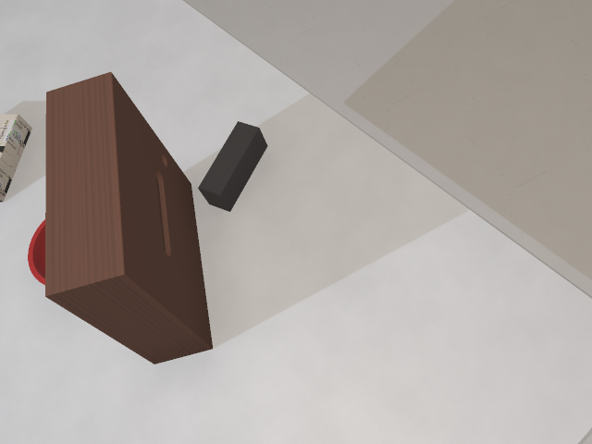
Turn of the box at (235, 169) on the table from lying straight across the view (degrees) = 63 degrees
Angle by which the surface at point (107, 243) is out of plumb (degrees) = 90 degrees
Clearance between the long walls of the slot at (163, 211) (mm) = 14 mm
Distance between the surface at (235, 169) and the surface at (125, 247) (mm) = 164 mm
